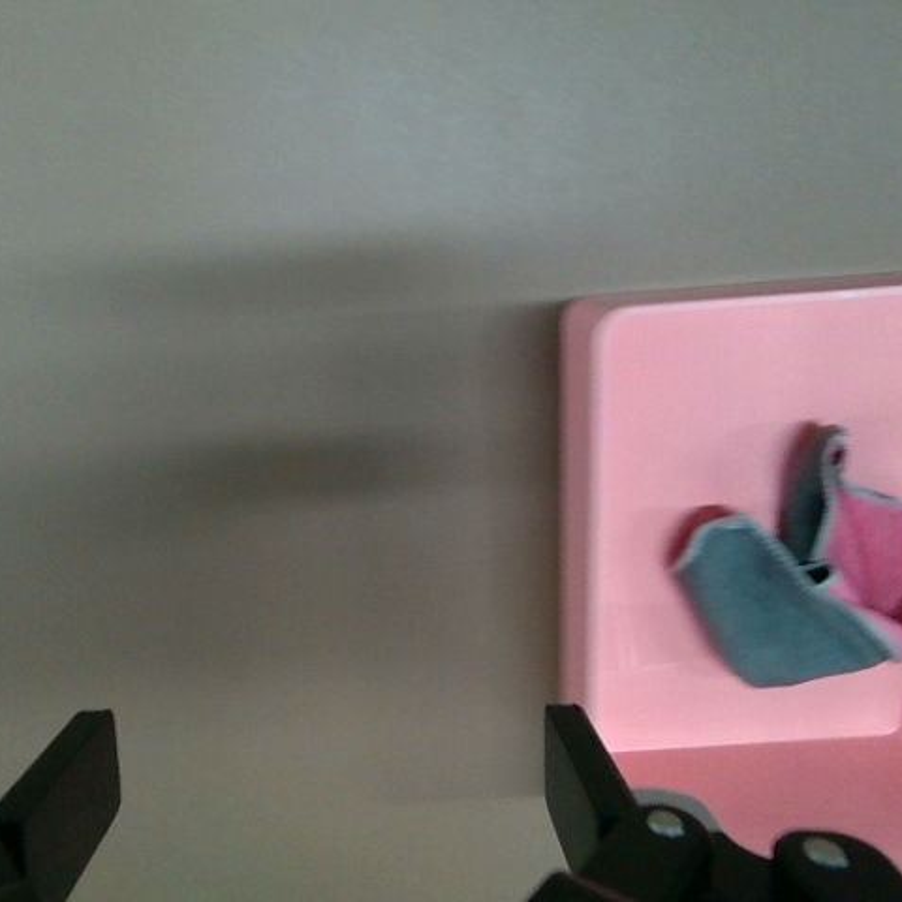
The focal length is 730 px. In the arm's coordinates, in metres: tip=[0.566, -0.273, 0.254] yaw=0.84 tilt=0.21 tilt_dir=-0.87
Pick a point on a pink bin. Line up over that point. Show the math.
Pink bin: at (692, 389)
Going straight down, the gripper lands at: (371, 414)
Gap right in the picture ≈ 0.178 m
Gap up in the picture ≈ 0.014 m
Picture right, in the arm's axes = (cos(yaw), sin(yaw)) = (cos(0.84), sin(0.84)) = (0.667, 0.745)
Picture up, in the arm's axes = (-sin(yaw), cos(yaw)) = (-0.745, 0.667)
Move = gap right · picture right + gap up · picture up = 0.178 · (0.667, 0.745) + 0.014 · (-0.745, 0.667) = (0.108, 0.142) m
Goal = tip + move = (0.566, -0.273) + (0.108, 0.142) = (0.674, -0.131) m
Length of the move = √(0.108² + 0.142²) = 0.178 m
Lined up to begin with (within 0.02 m)? 0.178 ≥ 0.02, so no
